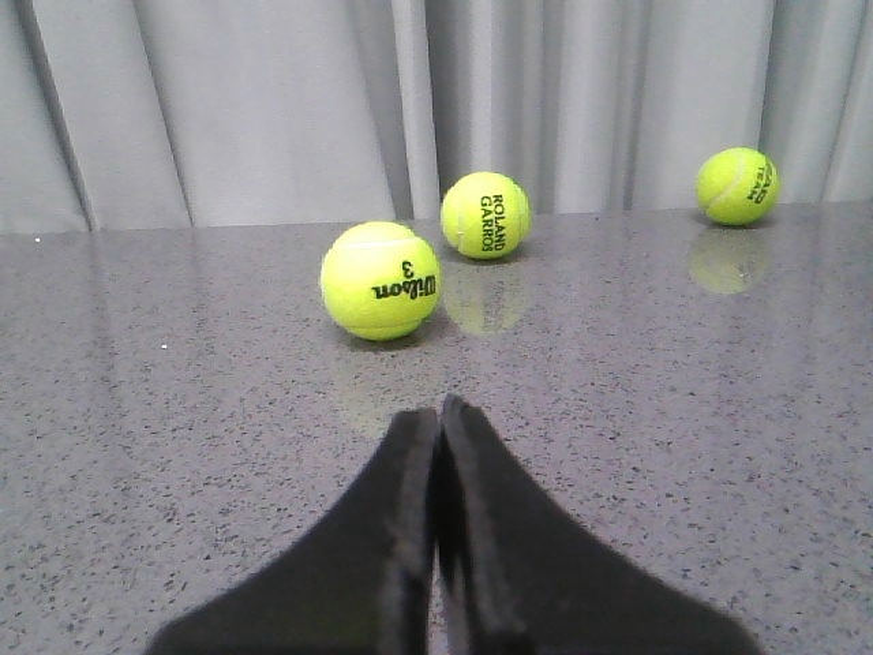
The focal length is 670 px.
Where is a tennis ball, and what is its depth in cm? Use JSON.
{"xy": [379, 269], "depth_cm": 35.7}
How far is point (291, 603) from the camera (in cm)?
6.2
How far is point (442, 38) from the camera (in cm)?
61.1
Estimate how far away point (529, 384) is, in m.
0.34
